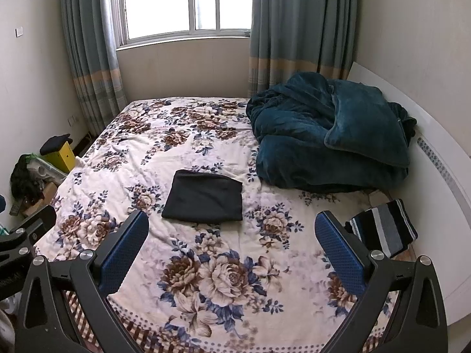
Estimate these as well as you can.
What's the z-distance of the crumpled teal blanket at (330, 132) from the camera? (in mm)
727 mm.
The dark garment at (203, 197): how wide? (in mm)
306 mm.
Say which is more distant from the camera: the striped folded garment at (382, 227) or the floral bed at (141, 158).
The floral bed.
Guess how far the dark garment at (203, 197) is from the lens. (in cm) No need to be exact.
79 cm.
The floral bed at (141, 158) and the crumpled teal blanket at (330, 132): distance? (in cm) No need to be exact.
91 cm.
